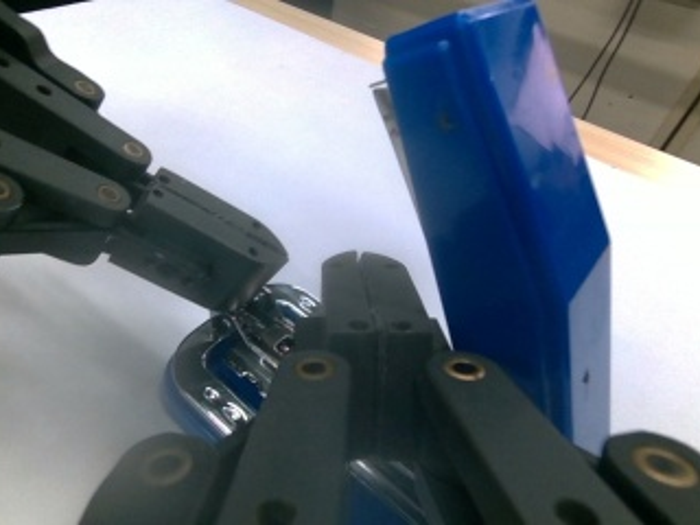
Query: please estimate depth for the spot at <491, 162>
In cm, please.
Result: 6.9
Query: depth from camera for the spot at <215, 421>
In cm, please.
Result: 12.5
Query: How much distance lies between the spot at <296, 200> and the spot at <491, 162>, point to point, in cm?
Result: 15.9
Query: What distance is the spot at <302, 40> from the camera at, in cm?
Result: 36.0
Query: Guess how far the spot at <296, 200> is from the lens. In cm, please.
Result: 22.0
Query: Need to know if the spot at <246, 316> is further from the camera than the spot at <655, 44>.
Result: no
Query: dist the spot at <215, 421> to the spot at <176, 327>, in cm?
Result: 4.7
Query: Please verify whether the lens is less than 12 centimetres from the spot at <176, 327>.
Result: no
